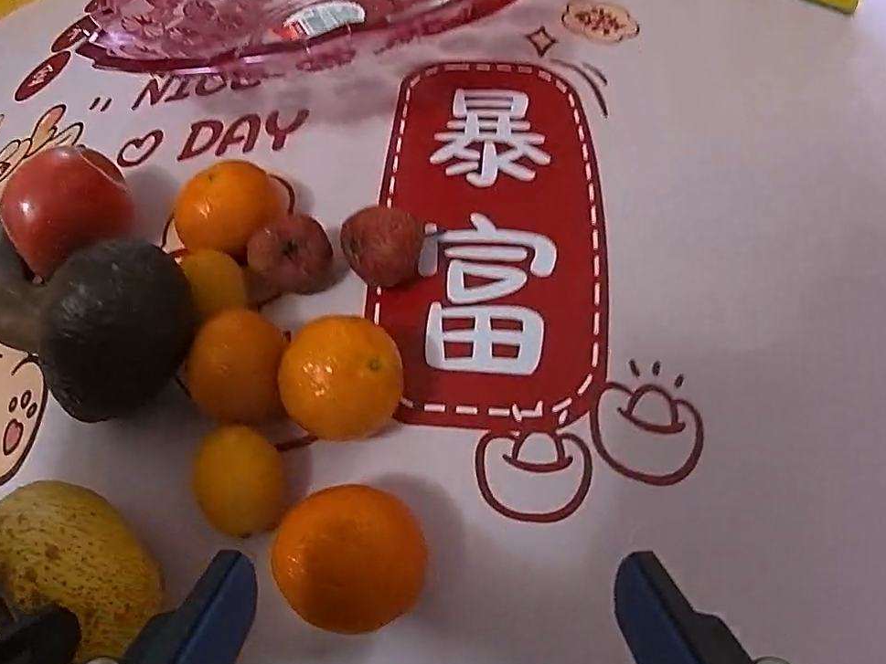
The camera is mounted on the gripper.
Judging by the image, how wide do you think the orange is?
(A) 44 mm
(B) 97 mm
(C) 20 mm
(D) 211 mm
(A)
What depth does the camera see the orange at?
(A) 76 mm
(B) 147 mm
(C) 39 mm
(B)
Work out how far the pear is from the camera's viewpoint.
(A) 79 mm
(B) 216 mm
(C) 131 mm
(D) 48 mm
(C)
